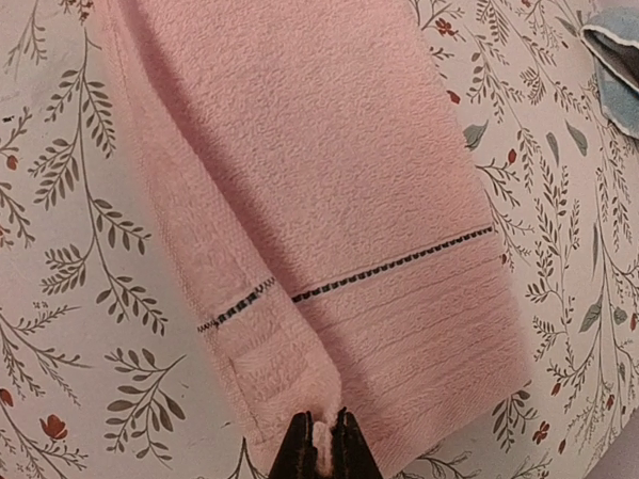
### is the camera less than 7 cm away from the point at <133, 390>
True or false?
False

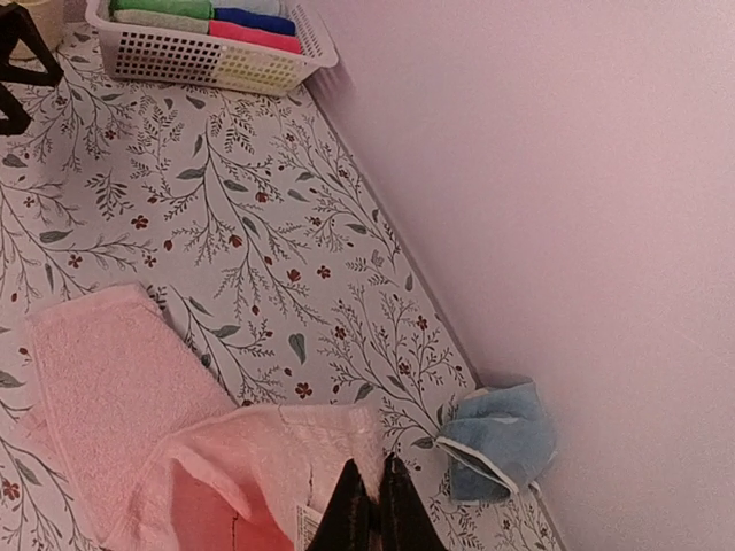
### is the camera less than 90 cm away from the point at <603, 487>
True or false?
True

